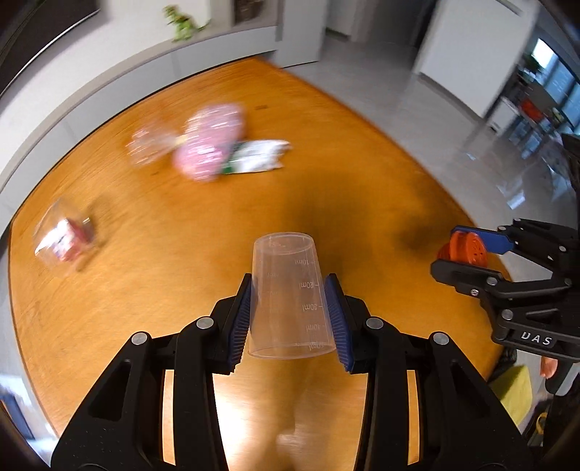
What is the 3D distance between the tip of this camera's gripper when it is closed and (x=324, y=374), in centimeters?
15.9

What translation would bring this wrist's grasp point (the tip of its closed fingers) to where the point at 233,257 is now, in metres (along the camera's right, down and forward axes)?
(-0.070, -0.004, 0.137)

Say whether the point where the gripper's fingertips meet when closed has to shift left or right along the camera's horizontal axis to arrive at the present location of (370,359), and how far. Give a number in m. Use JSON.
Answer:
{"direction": "right", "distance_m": 0.027}

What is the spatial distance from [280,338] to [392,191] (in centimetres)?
31.4

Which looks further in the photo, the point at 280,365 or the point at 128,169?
the point at 128,169

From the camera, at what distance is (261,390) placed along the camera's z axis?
20.3 centimetres

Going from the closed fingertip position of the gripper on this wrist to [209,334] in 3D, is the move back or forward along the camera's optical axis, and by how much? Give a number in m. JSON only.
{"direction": "back", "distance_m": 0.061}

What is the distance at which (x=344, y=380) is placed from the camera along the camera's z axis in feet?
0.70

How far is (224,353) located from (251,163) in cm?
28.7

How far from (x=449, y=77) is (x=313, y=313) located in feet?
7.69

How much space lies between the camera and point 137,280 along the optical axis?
239mm

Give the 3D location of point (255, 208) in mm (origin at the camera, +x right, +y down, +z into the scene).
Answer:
(-47, -33, 299)

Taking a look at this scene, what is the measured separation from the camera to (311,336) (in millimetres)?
95

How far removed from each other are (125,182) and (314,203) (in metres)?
0.32

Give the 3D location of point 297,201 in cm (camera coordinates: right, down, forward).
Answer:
(0.9, -4.3, 30.8)

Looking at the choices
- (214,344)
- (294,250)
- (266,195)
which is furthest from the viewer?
(266,195)

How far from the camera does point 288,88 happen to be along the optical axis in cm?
44.1

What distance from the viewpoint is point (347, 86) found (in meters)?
1.28

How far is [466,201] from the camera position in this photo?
93.5cm

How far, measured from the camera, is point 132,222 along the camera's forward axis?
27.4 cm

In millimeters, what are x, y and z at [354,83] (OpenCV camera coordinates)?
(463, -1078, 1315)

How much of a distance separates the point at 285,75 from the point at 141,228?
19.33 inches

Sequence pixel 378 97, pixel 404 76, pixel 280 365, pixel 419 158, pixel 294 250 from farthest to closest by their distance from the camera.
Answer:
pixel 404 76 → pixel 378 97 → pixel 419 158 → pixel 280 365 → pixel 294 250

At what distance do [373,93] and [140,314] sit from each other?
5.581 ft

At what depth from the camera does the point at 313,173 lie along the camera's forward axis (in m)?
0.33

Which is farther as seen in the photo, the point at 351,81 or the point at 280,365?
the point at 351,81

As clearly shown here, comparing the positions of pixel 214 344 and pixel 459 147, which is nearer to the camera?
pixel 214 344
